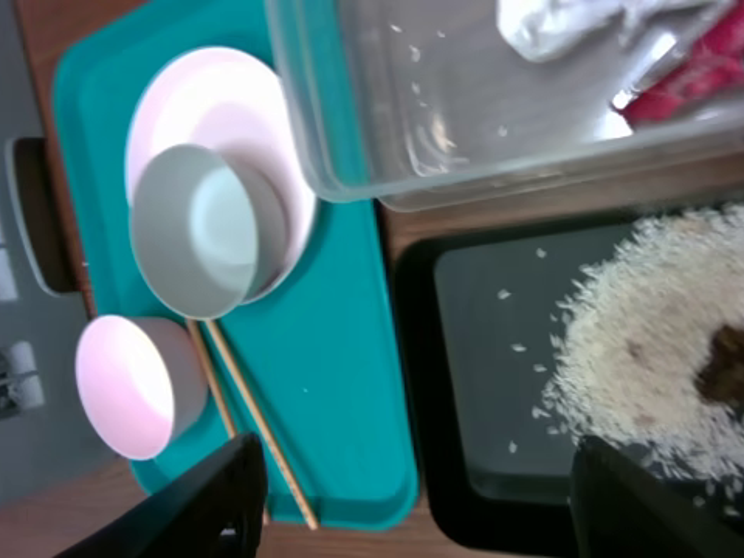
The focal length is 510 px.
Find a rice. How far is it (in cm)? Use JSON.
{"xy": [715, 268], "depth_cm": 25.6}
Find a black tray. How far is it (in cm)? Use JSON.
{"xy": [498, 490], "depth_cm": 32.7}
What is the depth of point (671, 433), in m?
0.28
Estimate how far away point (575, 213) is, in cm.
28.2
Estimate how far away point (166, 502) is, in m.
0.07
